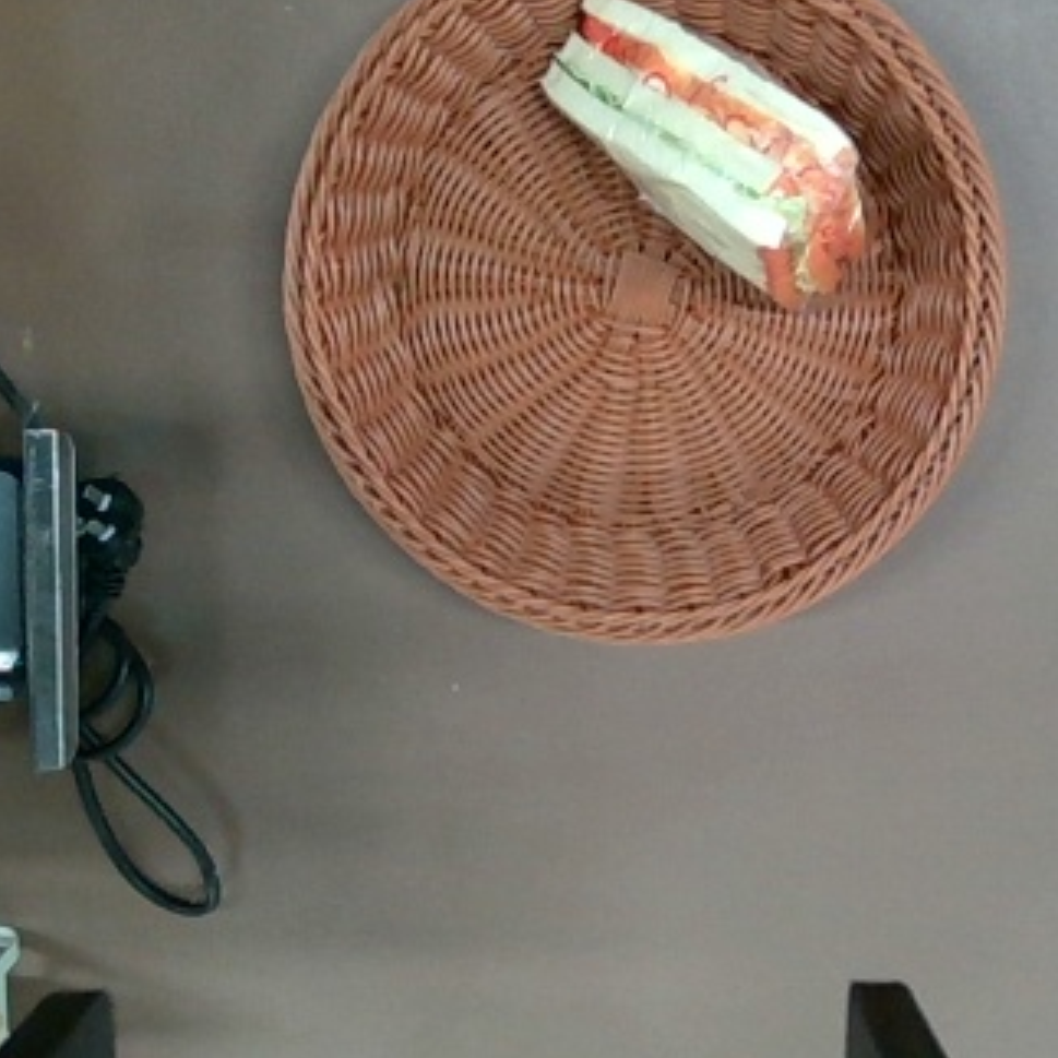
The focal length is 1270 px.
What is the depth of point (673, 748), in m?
0.624
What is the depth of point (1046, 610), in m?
0.601
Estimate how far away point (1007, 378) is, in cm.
57.2
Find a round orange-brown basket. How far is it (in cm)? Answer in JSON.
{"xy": [627, 453], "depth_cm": 56.9}
